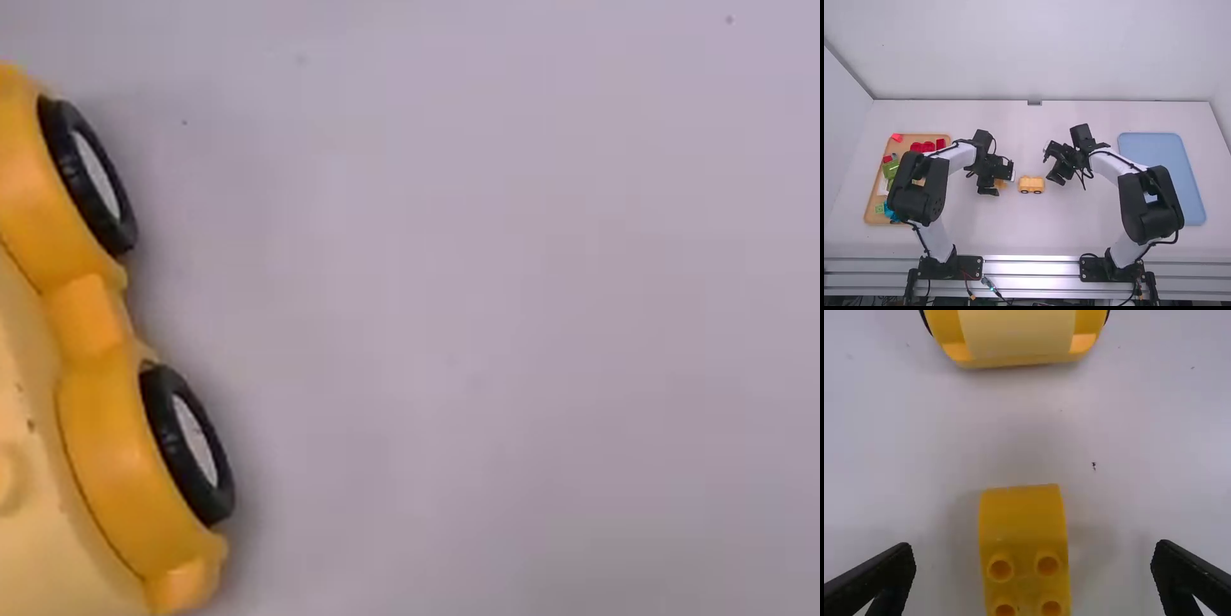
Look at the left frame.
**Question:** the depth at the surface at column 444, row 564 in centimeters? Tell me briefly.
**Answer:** From the viewpoint of this photo, the surface at column 444, row 564 is 15.9 cm away.

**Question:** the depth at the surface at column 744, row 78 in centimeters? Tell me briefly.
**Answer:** From the viewpoint of this photo, the surface at column 744, row 78 is 17.6 cm away.

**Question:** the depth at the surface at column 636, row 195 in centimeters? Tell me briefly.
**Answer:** From the viewpoint of this photo, the surface at column 636, row 195 is 17.2 cm away.

